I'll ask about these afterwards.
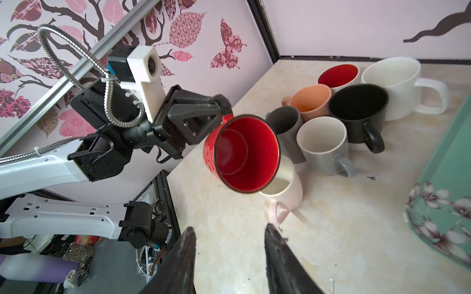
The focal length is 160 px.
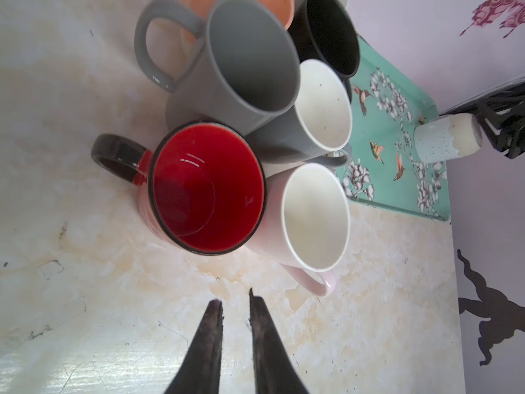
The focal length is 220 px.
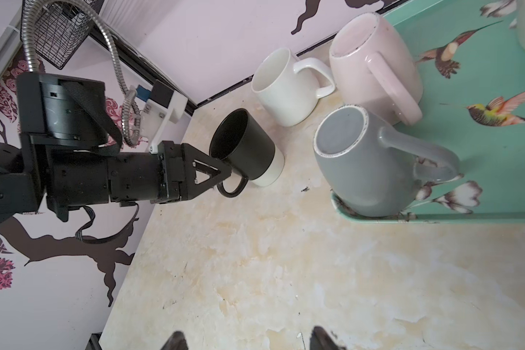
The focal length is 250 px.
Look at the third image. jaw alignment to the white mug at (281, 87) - Right 58 mm and up 64 mm.
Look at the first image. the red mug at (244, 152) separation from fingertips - 180 mm.
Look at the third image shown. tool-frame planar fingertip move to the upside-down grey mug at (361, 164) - Right 102 mm and up 19 mm.
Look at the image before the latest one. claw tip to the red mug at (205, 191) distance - 151 mm.
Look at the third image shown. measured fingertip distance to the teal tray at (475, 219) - 221 mm.
